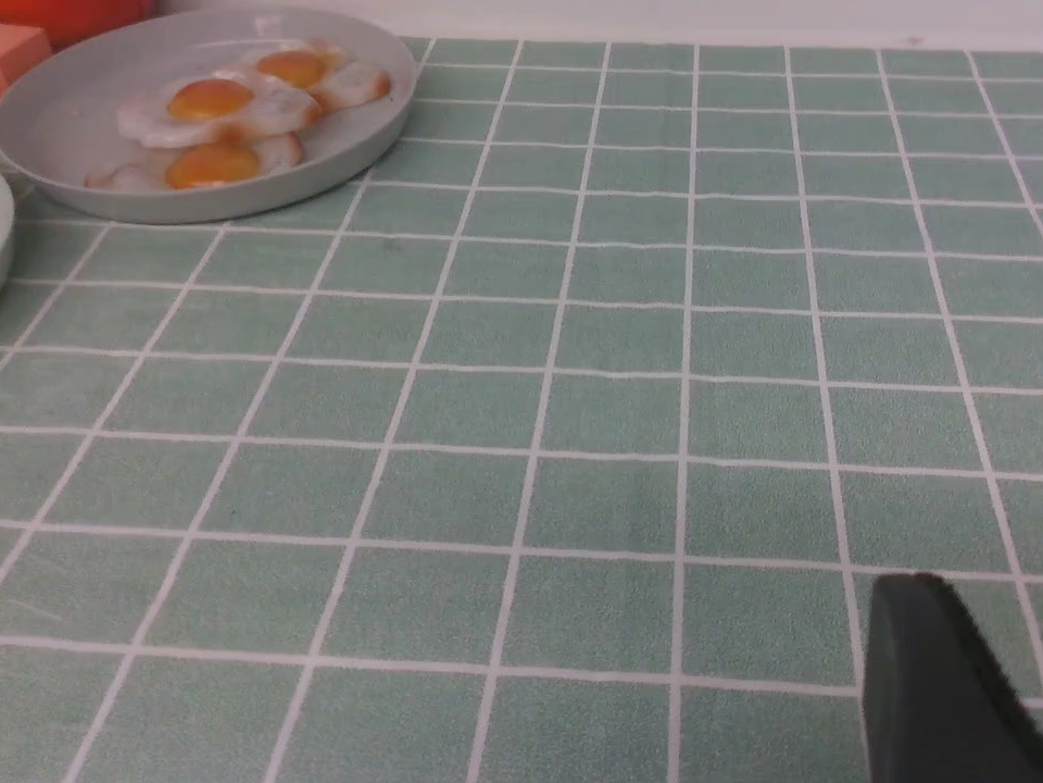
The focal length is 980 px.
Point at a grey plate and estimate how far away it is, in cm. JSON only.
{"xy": [50, 132], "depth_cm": 45.3}
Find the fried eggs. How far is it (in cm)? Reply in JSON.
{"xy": [204, 103], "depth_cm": 44.9}
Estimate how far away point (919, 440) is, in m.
0.320
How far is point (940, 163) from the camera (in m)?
0.445
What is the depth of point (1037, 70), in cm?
51.0
